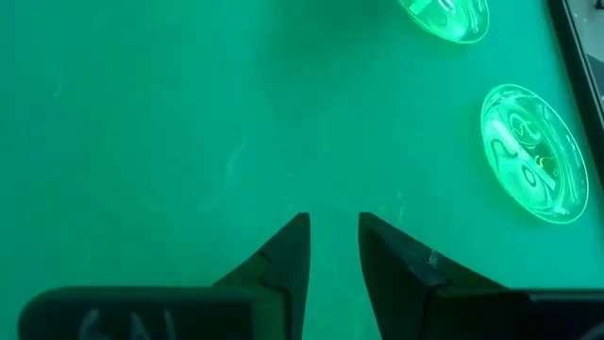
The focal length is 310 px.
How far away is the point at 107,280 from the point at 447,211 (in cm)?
25.6

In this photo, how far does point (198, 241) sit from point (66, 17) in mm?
171

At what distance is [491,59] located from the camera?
0.376 m

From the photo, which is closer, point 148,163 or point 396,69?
point 148,163

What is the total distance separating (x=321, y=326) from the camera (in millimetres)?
196

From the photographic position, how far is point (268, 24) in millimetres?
262

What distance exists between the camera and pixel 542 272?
0.287 metres

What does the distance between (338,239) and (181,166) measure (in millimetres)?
118

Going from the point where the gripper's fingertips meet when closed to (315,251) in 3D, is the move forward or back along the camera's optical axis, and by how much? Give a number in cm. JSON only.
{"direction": "forward", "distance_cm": 10.2}

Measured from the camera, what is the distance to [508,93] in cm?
34.4

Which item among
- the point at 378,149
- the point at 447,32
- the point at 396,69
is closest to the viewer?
the point at 378,149

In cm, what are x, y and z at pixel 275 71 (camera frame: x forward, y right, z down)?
(24.8, -2.3, -8.1)

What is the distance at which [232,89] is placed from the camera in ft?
0.749

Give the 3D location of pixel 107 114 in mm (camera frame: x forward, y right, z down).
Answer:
(190, -123, -35)

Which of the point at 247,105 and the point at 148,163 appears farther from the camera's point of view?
the point at 247,105

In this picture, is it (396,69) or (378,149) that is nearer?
(378,149)

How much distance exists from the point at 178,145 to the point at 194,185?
29 millimetres

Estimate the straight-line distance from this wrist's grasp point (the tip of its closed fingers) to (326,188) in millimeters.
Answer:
122

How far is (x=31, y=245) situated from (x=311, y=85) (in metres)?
0.209

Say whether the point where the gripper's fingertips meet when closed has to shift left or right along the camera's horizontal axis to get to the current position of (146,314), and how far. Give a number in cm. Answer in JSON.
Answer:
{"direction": "left", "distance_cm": 2.9}

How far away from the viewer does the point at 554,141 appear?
352 millimetres

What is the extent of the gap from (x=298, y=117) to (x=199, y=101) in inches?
2.94

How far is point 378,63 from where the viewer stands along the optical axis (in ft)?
0.975

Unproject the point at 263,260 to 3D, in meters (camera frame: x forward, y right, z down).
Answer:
(0.069, -0.009, 0.020)

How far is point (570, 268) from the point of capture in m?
0.304

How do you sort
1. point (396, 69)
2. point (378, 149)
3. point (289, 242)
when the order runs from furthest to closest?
point (396, 69)
point (378, 149)
point (289, 242)

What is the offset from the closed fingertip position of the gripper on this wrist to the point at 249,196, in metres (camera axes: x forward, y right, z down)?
(0.098, -0.047, -0.001)
